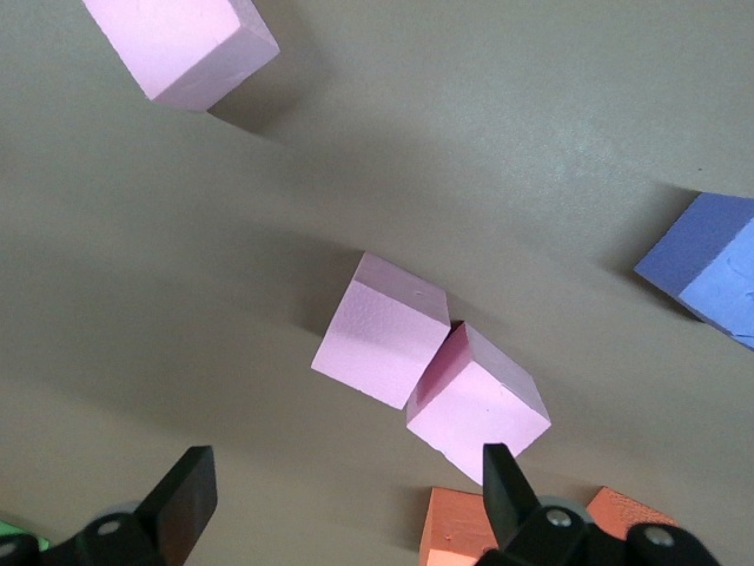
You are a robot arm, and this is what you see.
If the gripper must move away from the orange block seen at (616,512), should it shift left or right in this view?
Left
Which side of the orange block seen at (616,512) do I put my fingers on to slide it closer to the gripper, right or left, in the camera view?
Right
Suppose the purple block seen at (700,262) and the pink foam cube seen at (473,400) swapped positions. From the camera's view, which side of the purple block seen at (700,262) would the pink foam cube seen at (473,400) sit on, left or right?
Right
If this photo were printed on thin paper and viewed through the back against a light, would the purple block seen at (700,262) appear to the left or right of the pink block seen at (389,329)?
Left
